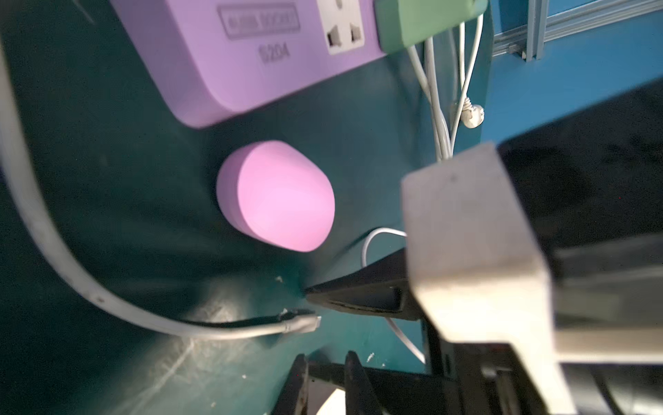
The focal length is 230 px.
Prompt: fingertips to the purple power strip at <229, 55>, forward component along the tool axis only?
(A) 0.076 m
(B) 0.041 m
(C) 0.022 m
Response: (C) 0.022 m

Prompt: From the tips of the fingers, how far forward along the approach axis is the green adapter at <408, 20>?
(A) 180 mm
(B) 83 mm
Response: (B) 83 mm

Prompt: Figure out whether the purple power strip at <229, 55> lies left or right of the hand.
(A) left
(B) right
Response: (A) left

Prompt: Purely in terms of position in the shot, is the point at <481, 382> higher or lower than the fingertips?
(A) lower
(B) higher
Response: (A) lower

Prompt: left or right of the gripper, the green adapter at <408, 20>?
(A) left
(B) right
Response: (B) right

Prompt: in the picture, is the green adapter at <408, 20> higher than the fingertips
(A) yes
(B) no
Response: (A) yes

